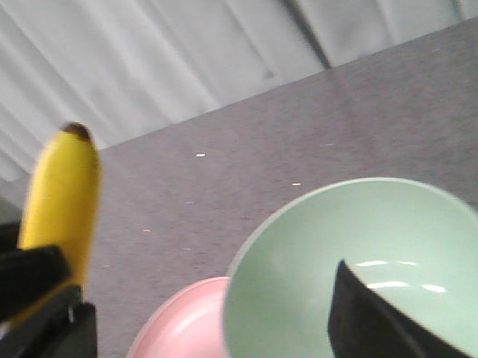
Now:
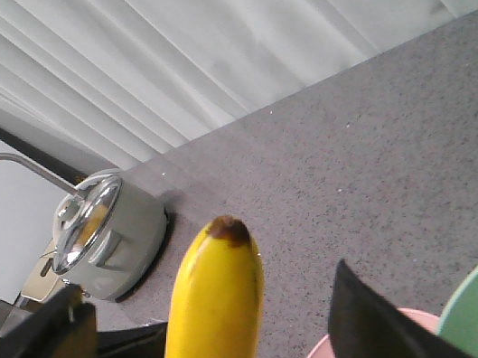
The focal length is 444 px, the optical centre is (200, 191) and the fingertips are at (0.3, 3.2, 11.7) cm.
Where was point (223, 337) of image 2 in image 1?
[68, 204]
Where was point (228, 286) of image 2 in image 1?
[73, 166]
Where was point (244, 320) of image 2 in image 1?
[84, 194]
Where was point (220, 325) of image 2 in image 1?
[66, 194]
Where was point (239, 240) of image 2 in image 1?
[83, 135]
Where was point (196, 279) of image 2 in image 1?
[51, 158]
